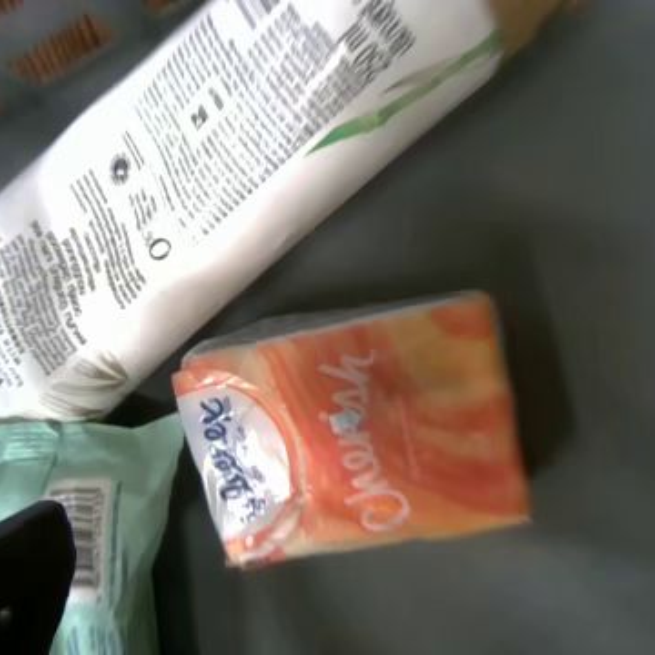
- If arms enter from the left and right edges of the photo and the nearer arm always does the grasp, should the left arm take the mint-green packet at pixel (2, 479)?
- Yes.
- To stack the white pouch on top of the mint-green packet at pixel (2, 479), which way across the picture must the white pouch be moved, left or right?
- Left.
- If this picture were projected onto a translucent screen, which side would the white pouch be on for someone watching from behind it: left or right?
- Right.
